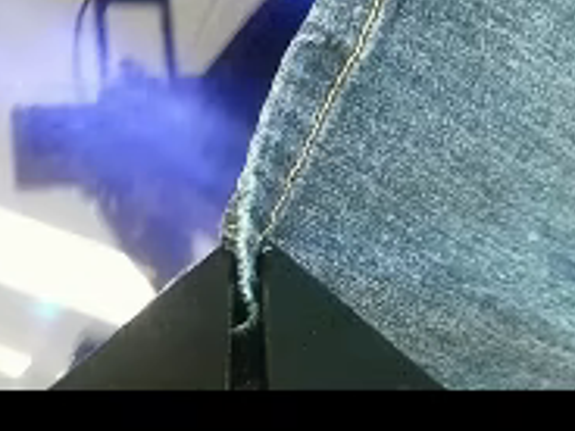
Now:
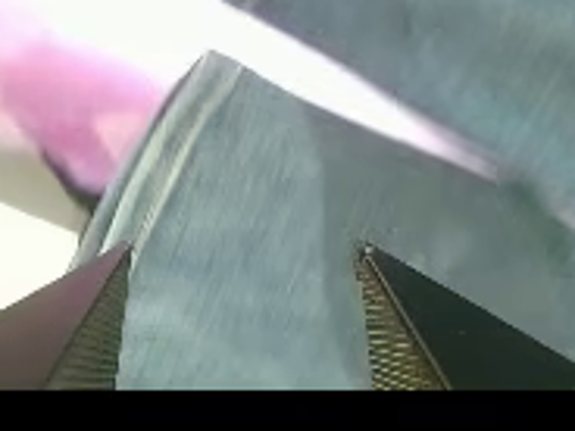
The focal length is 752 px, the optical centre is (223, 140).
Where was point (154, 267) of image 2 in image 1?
out of view
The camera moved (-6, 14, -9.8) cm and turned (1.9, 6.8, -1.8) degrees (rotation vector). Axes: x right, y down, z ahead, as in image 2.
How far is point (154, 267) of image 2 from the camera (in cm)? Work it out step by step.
Same point in image 1: out of view, so can't triangulate
Estimated depth ≈ 35.2 cm
